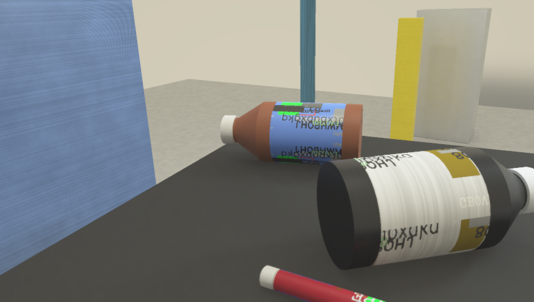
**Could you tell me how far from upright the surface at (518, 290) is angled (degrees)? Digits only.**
90

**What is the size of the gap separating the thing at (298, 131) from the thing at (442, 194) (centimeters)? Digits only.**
8.6

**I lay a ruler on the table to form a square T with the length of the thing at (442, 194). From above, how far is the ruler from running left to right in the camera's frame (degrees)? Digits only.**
79

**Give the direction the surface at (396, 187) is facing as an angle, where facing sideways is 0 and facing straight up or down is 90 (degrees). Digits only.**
47

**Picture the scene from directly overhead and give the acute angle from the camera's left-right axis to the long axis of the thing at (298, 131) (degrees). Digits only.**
15

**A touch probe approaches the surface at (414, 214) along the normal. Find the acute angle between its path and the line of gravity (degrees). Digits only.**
69

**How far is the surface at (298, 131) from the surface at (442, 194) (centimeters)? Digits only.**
17.5

